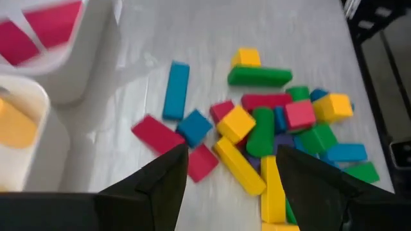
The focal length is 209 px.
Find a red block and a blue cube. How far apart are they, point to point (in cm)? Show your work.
Red block: pixel (157, 134), depth ≈ 23.5 cm
Blue cube: pixel (194, 126), depth ≈ 23.5 cm
Gap across the image ≈ 4.3 cm
Depth gap = 23.5 − 23.5 = 0.0 cm
Straight-line distance = √(gap across the image² + depth gap²) = √(4.3² + 0.0²) = 4.3 cm
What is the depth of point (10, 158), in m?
0.197
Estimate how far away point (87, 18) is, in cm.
20.1
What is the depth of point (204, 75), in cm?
29.7
